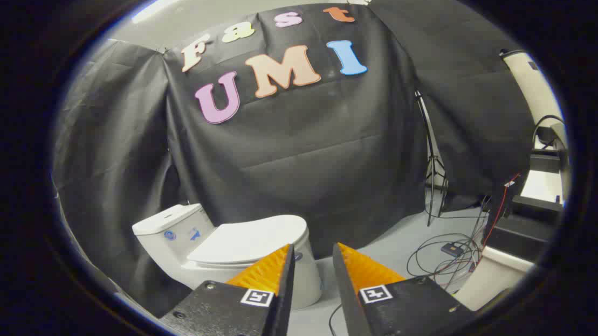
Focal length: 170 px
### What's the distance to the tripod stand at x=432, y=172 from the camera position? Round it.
roughly 0.83 m

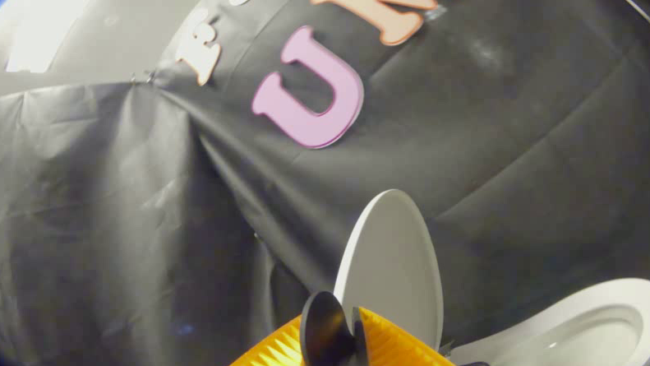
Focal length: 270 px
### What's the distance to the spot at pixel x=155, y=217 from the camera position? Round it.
roughly 0.50 m

